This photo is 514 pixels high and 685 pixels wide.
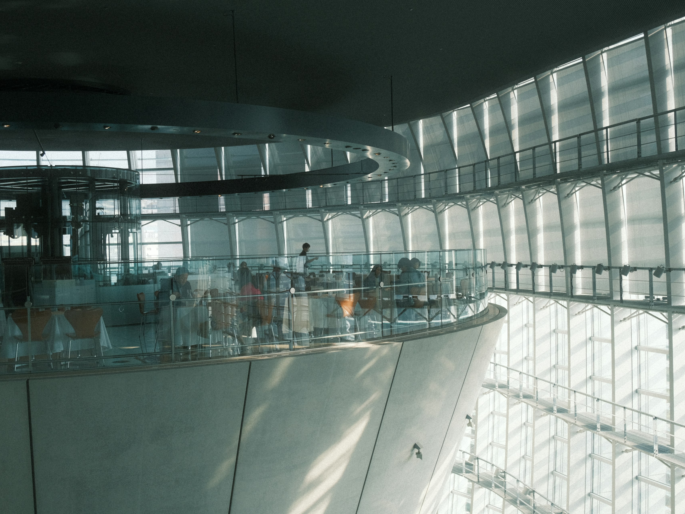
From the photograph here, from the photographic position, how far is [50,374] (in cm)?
566

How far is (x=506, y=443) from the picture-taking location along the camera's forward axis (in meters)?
20.1

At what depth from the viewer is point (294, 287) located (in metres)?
8.74

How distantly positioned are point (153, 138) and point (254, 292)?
763 cm

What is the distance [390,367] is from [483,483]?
14693 millimetres

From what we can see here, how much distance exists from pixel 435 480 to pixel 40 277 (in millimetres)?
7367

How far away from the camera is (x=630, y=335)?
52.4ft

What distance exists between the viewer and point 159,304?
6316 millimetres

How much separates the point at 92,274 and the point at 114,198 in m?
2.57

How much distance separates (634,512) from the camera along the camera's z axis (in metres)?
15.7

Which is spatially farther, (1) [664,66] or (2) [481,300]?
(1) [664,66]

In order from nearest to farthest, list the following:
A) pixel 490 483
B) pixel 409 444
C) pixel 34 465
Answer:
pixel 34 465, pixel 409 444, pixel 490 483

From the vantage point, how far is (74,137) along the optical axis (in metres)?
14.8

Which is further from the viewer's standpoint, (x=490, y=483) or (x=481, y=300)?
(x=490, y=483)

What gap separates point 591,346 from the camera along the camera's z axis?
17.3 metres

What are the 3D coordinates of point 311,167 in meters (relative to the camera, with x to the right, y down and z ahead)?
(-1.28, -3.74, 24.15)

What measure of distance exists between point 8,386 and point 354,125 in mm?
6173

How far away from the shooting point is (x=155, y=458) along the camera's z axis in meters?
6.11

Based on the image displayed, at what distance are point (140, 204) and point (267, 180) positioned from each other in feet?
10.5

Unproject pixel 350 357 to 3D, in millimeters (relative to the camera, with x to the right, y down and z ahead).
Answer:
(94, 1226, 7031)

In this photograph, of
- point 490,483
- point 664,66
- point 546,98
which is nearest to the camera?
point 664,66

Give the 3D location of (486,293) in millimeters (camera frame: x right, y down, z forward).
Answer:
(2778, 696, 11237)

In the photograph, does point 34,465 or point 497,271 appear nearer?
point 34,465
